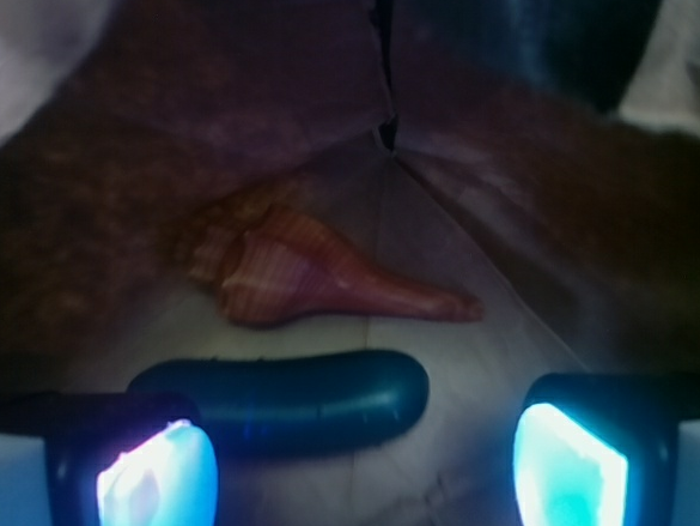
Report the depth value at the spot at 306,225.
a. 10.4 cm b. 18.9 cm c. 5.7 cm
a.
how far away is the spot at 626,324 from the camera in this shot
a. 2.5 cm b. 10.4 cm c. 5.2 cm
b.
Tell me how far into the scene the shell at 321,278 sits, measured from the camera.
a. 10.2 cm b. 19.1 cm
a.
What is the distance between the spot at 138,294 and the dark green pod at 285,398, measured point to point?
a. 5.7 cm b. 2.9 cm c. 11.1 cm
a.
